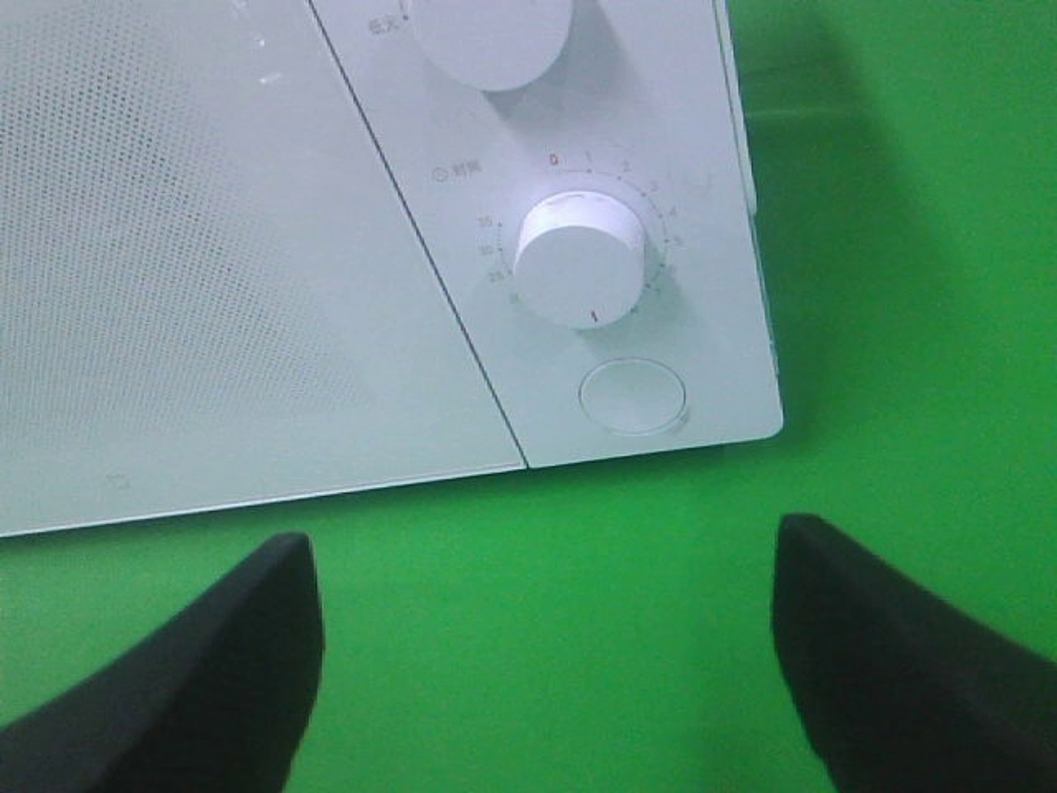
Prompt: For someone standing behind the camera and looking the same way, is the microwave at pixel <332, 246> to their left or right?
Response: left

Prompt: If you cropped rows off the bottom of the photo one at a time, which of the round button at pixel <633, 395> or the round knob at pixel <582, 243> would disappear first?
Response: the round button

